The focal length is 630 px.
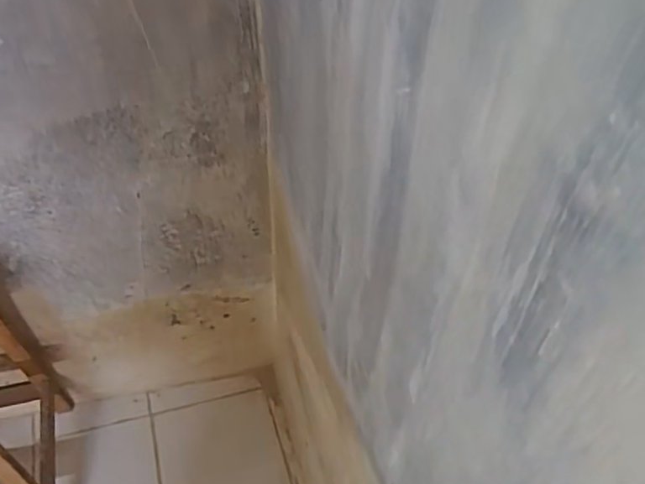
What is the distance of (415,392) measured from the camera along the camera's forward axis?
0.570 m

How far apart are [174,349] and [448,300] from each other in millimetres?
1151

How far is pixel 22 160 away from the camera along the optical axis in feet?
3.298

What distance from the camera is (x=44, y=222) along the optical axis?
43.48 inches

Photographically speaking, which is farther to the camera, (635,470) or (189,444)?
(189,444)

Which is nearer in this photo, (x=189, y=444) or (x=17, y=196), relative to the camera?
(x=17, y=196)

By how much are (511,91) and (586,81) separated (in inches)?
2.26

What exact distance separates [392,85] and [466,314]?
16.2 centimetres

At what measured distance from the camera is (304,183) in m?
1.143

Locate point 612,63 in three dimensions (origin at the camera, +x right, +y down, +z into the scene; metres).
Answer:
(0.103, -0.065, 0.241)

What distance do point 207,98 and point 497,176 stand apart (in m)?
0.732

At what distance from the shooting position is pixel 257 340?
150.9 centimetres

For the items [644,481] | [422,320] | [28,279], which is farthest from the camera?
[28,279]

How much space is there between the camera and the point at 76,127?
991 mm

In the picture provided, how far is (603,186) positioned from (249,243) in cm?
104.0

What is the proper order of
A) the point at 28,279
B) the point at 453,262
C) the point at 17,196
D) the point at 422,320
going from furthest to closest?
1. the point at 28,279
2. the point at 17,196
3. the point at 422,320
4. the point at 453,262

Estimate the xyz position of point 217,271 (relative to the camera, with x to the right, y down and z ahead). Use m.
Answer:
(-0.228, 0.062, 1.322)

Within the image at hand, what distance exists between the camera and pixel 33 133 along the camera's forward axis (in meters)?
0.978

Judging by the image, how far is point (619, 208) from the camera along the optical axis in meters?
0.253

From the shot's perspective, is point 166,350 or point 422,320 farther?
point 166,350

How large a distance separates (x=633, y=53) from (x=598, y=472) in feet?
0.622

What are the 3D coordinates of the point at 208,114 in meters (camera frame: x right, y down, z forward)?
(-0.191, -0.213, 1.019)

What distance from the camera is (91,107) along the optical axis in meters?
0.964
